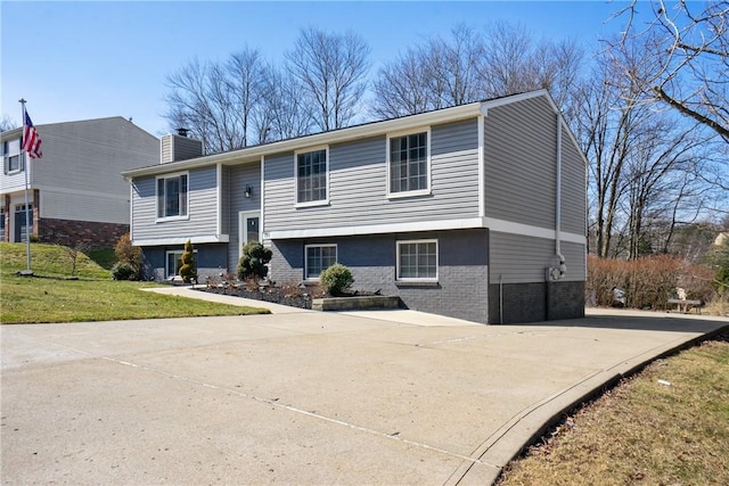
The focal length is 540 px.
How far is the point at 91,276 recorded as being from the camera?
21656 mm

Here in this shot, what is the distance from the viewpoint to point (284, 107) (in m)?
39.1

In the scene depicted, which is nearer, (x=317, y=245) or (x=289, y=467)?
(x=289, y=467)

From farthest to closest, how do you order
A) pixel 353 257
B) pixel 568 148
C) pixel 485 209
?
pixel 568 148, pixel 353 257, pixel 485 209

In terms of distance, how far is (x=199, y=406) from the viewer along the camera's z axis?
189 inches

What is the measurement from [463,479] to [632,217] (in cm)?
3493

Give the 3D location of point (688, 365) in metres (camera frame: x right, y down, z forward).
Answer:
(5.02, 1.91, 8.33)

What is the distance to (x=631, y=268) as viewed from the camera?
2383 cm

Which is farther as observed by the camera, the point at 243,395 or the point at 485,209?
the point at 485,209

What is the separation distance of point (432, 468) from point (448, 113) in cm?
1134

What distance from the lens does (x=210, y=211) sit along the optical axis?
19.9 meters

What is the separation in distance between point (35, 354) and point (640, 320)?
1595 cm

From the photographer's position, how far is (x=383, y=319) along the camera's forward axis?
41.9 feet

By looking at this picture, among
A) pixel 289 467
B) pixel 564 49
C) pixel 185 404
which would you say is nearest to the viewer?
pixel 289 467

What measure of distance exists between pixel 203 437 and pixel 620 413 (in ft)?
12.8

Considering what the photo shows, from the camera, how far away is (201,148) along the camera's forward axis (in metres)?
23.9

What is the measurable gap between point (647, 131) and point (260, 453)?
32.7 meters

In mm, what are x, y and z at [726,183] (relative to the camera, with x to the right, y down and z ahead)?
(6672, -1093, 9914)

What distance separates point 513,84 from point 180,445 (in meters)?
30.0

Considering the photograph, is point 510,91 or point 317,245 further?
point 510,91

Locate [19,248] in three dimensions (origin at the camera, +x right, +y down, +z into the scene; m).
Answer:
(-15.24, 0.25, 23.77)

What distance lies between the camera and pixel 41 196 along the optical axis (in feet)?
89.4

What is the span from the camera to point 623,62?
6078 millimetres
